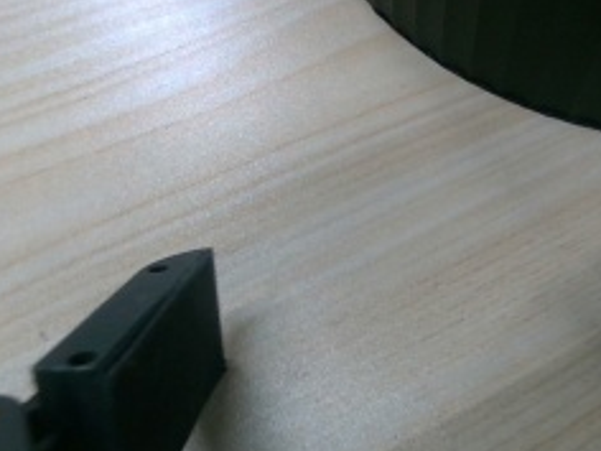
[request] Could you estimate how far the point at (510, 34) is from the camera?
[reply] 11.3 cm.
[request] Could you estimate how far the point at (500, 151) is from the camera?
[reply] 12.3 cm.
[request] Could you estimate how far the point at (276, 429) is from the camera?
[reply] 9.9 cm.
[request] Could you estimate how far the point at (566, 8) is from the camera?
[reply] 10.0 cm.
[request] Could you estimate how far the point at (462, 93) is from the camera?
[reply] 13.3 cm.
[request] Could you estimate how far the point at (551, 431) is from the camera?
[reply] 9.1 cm.
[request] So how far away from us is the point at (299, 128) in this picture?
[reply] 13.3 cm.
